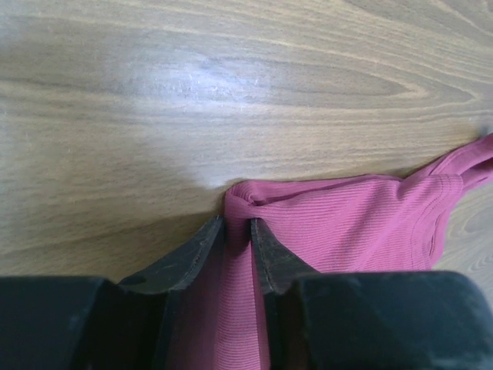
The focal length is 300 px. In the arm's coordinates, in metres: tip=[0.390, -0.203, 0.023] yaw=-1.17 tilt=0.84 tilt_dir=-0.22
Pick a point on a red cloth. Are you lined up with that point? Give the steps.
Red cloth: pixel (368, 223)
Where the gripper would land if it went straight down: (236, 222)
Gap right in the image ≈ 0.100 m
Gap up in the image ≈ -0.020 m
Image right, in the arm's axes = (cos(yaw), sin(yaw)) = (cos(-1.17), sin(-1.17)) = (0.390, -0.921)
Image up, in the arm's axes = (-sin(yaw), cos(yaw)) = (0.921, 0.390)
Move = gap right * image right + gap up * image up = 0.100 * (0.390, -0.921) + (-0.020) * (0.921, 0.390) = (0.021, -0.100) m
Goal = tip + move = (0.390, -0.203) + (0.021, -0.100) = (0.411, -0.303) m
Length of the move = sqrt(0.021^2 + (-0.100)^2) = 0.102 m
Lined up (within 0.02 m)? 0.102 >= 0.02, so no
